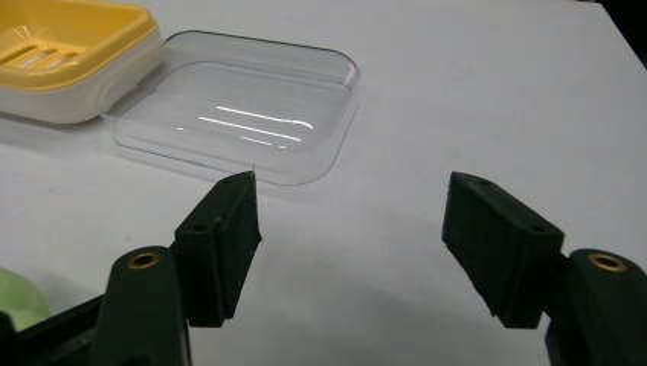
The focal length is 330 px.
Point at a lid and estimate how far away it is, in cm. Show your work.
Location: (243, 104)
Endpoints: (107, 88), (348, 123)
Apparent size = √((348 − 107)² + (123 − 88)²) = 244 px
Physical size ≈ 13.6 cm
Distance = focal length × physical size / apparent size = 330 × 13.6 / 244 = 18.4 cm
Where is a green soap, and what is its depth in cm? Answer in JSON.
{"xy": [23, 302], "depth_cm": 10.1}
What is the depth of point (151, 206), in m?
0.150
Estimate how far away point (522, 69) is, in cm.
23.2
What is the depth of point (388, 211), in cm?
14.9
